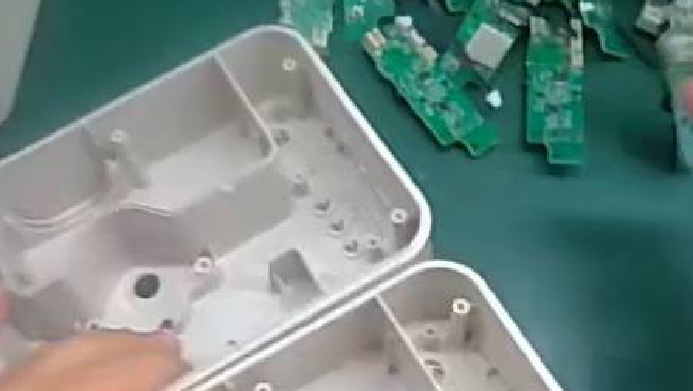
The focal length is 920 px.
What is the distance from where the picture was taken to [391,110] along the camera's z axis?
400 mm

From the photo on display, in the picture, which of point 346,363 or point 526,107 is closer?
point 346,363

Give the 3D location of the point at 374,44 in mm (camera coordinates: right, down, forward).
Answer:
(12, -65, 399)

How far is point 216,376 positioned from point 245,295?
0.168 ft

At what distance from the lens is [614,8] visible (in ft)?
1.366

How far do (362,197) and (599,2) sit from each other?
17.4 centimetres

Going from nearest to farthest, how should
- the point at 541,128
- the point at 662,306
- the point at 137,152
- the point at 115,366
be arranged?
the point at 115,366, the point at 137,152, the point at 541,128, the point at 662,306

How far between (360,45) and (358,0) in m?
0.020

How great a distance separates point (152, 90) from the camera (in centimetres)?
29.7

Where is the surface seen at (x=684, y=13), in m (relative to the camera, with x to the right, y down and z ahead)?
(0.144, -0.077, 0.398)

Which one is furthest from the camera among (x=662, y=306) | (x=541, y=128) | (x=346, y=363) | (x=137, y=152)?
(x=662, y=306)

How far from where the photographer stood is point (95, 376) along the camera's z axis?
0.230 meters

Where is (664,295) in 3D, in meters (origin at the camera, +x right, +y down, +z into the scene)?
(0.147, 0.046, 0.430)

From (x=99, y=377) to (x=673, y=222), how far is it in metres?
0.291

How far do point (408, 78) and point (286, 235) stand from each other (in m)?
0.124

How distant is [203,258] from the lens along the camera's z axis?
0.292 meters

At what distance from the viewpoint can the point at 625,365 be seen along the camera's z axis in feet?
1.431

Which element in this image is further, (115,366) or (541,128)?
(541,128)

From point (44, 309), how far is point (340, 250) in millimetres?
93

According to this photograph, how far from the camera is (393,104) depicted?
400mm

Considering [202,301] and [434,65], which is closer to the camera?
[202,301]

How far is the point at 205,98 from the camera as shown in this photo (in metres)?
0.312

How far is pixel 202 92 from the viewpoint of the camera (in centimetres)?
31.0
